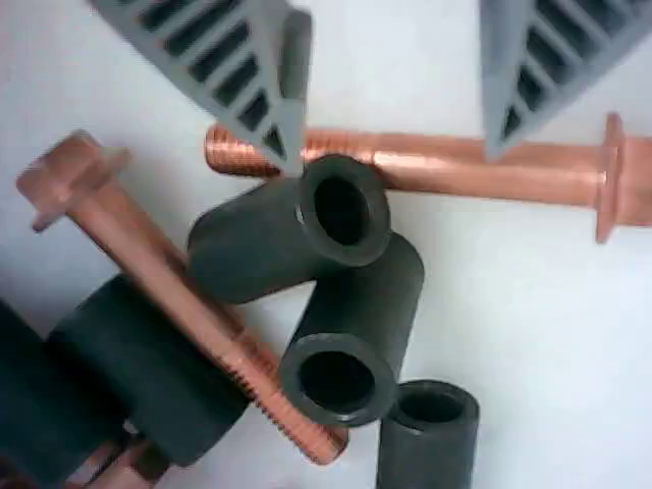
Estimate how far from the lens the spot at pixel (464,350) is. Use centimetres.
It's about 17.0 cm away.
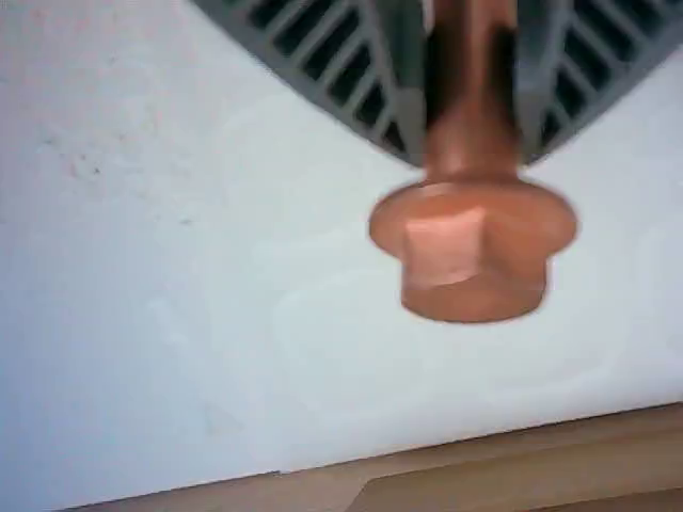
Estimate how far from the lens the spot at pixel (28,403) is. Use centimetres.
It's about 30.0 cm away.
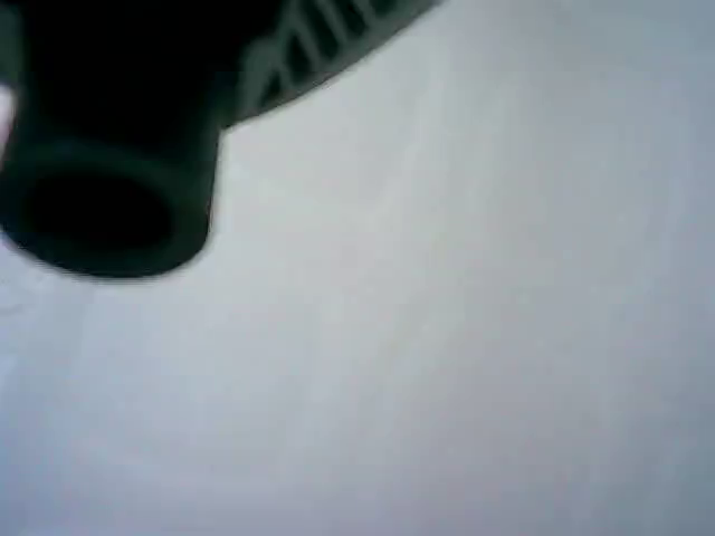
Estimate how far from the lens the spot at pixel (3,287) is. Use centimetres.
It's about 26.8 cm away.
